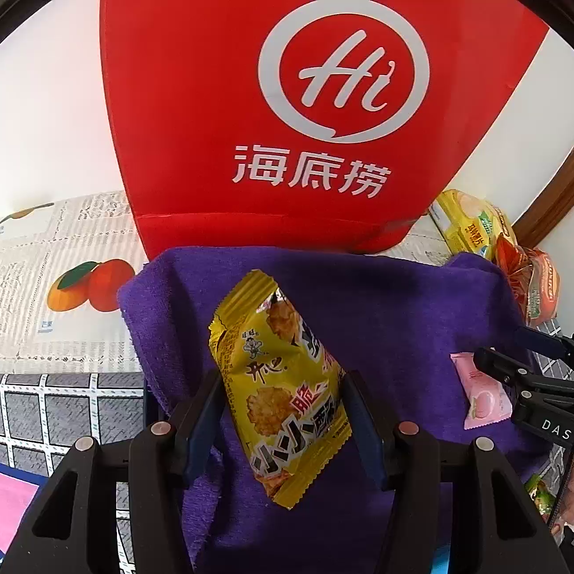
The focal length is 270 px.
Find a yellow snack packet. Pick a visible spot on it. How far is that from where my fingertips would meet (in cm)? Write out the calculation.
Where the fingertips would meet: at (283, 377), depth ≈ 13.1 cm
Yellow snack packet: at (282, 379), depth ≈ 9.5 cm
Forward = object depth - fingertip depth = 9.5 - 13.1 = -3.6 cm
Right of the fingertips ≈ 0.0 cm
Down from the fingertips ≈ -0.9 cm
Distance = sqrt(forward^2 + right^2 + down^2) = sqrt((-3.6)^2 + 0.0^2 + (-0.9)^2) = 3.7 cm
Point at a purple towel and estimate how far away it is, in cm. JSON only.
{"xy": [392, 319], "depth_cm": 20.2}
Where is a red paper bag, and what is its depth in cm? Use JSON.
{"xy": [316, 124], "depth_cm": 11.4}
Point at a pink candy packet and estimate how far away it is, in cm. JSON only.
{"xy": [490, 405], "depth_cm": 16.5}
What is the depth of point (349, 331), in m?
0.190
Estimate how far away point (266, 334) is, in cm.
9.3
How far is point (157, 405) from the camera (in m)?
0.120
